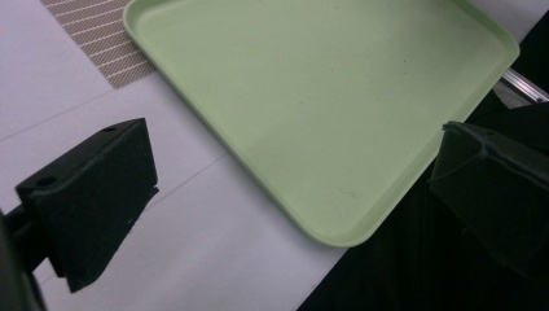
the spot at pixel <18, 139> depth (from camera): 17.9 cm
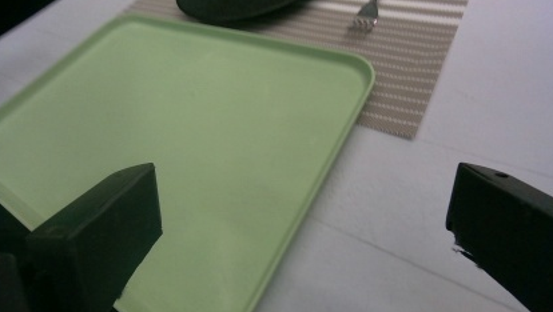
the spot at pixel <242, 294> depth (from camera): 18.1 cm
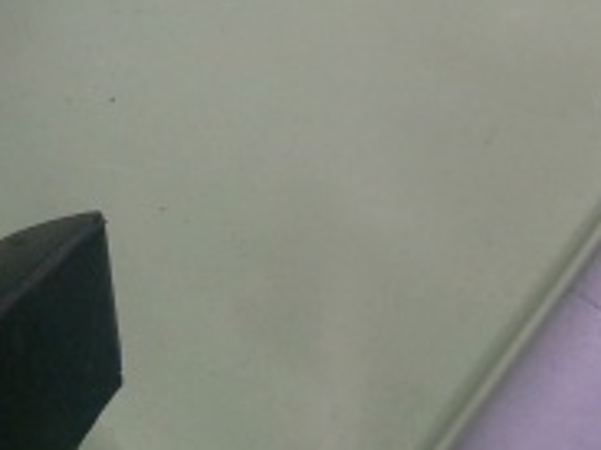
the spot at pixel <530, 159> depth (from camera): 20.2 cm
